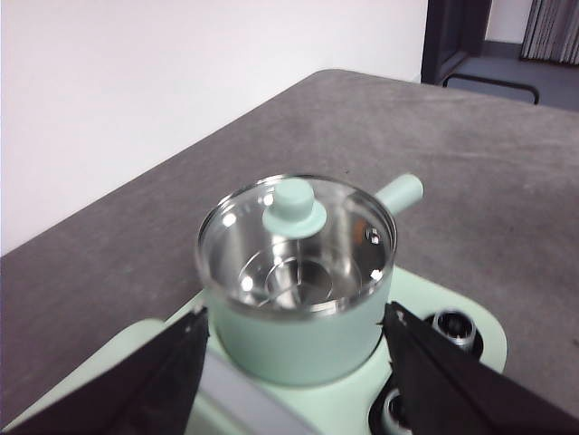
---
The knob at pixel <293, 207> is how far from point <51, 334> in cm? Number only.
32.9

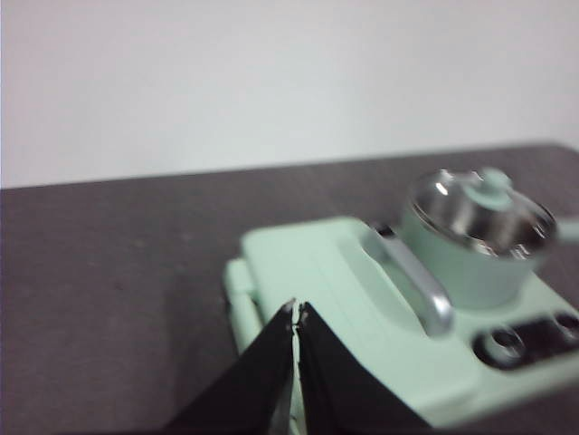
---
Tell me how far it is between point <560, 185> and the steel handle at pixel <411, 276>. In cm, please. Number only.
63.2

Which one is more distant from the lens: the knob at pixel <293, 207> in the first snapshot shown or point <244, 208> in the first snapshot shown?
point <244, 208> in the first snapshot shown

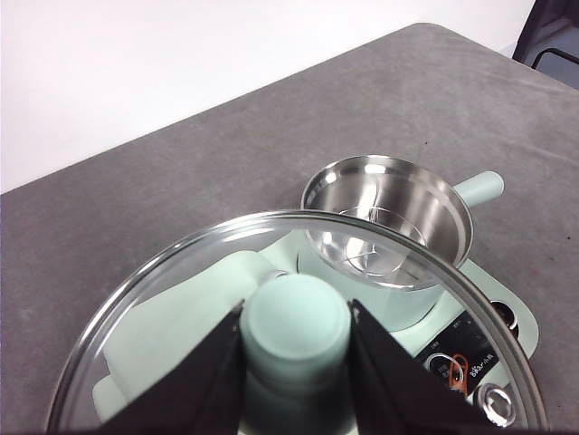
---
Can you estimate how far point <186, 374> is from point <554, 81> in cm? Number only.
95.3

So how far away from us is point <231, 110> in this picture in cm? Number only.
70.5

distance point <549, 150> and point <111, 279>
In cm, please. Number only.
68.5

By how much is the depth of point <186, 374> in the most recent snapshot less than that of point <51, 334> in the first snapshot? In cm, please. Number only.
36.2

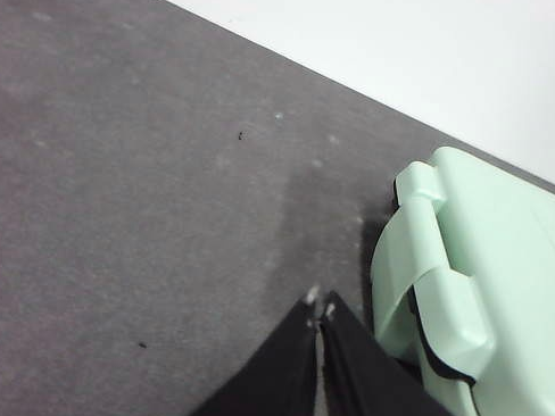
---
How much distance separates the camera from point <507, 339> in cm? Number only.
23.0

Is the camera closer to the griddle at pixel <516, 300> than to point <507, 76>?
yes

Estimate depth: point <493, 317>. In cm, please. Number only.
24.1

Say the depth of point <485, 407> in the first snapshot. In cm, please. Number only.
7.0

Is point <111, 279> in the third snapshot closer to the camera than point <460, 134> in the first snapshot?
yes

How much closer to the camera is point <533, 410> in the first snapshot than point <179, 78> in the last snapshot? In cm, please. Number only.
43.5

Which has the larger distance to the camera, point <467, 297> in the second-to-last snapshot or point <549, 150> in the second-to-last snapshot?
point <549, 150> in the second-to-last snapshot

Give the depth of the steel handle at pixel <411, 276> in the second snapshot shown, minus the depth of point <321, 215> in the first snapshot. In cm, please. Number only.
8.7

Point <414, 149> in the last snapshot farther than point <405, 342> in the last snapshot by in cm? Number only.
32.1

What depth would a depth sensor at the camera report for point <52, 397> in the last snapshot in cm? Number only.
22.4

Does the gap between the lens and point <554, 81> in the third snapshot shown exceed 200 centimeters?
no

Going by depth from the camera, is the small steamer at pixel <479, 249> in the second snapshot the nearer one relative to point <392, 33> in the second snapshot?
yes

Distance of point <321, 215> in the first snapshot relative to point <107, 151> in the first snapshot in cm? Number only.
45.3

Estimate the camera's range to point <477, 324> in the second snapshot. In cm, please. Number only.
43.8

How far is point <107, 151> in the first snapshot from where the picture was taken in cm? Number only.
62.8

